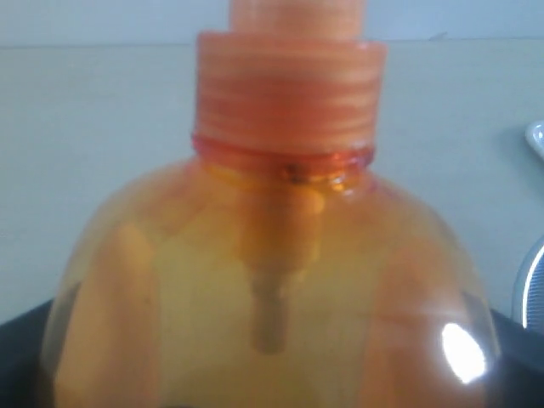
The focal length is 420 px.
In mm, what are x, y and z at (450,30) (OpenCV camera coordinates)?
(238, -205, 558)

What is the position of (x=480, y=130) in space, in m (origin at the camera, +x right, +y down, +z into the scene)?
(0.220, -0.057, 0.442)

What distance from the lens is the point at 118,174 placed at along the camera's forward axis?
37.3 cm

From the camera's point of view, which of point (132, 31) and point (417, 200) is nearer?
point (417, 200)

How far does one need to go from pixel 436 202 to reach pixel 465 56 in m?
0.276

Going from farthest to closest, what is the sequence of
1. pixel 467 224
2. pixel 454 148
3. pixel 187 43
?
pixel 187 43 → pixel 454 148 → pixel 467 224

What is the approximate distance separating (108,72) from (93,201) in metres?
0.192

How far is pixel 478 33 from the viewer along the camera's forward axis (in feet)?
1.869

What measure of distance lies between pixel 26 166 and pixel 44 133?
4.6 centimetres

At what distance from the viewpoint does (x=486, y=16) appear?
55.1 cm

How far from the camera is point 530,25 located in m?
0.570

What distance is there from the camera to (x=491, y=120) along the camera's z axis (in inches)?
17.89

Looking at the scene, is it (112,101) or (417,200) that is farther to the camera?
(112,101)

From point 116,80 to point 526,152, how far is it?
1.432 feet

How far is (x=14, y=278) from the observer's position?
300mm

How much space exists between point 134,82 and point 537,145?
0.427 m

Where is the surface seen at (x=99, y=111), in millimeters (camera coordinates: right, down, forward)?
(-175, -75, 432)

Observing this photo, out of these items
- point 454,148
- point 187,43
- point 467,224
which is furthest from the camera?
point 187,43

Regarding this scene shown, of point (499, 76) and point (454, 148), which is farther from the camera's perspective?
point (499, 76)

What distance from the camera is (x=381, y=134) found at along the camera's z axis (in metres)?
0.430

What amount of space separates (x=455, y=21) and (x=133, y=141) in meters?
0.434

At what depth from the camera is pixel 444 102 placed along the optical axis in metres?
0.475

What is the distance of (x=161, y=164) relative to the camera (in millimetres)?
385
